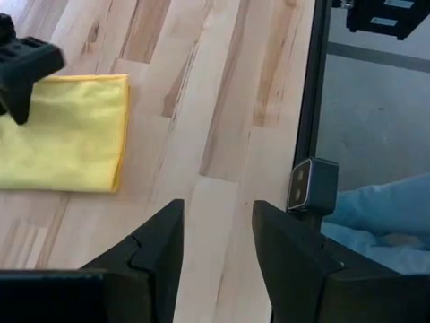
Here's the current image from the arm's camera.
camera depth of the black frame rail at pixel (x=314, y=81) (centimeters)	35
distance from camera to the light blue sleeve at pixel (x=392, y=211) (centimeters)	62
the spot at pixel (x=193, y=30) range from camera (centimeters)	36
